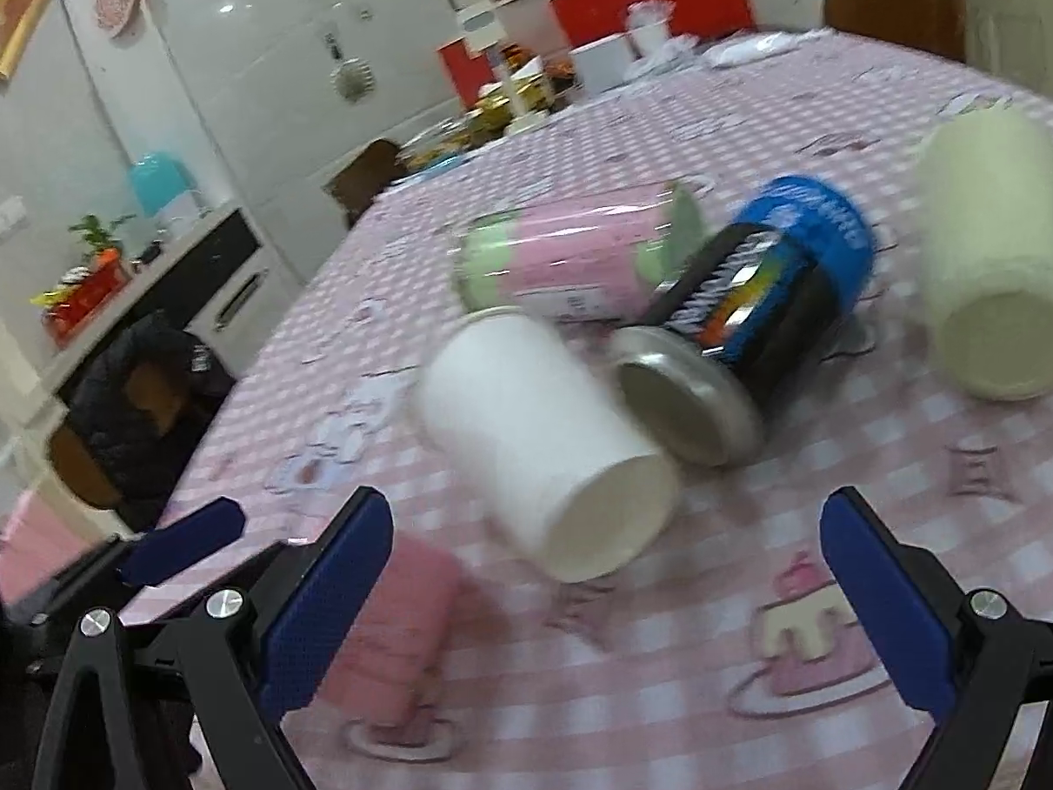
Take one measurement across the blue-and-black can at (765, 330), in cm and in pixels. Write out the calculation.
Physical size ~ 5.5 cm
Endpoints: (694, 258), (805, 371)
Apparent size = sqrt((805 - 694)**2 + (371 - 258)**2) = 158 px
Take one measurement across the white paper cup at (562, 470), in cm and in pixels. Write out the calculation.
Physical size ~ 10.4 cm
Endpoints: (445, 340), (638, 554)
Apparent size = sqrt((638 - 445)**2 + (554 - 340)**2) = 288 px
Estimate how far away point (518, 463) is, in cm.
15.8
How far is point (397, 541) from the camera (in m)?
0.147
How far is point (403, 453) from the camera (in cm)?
27.3
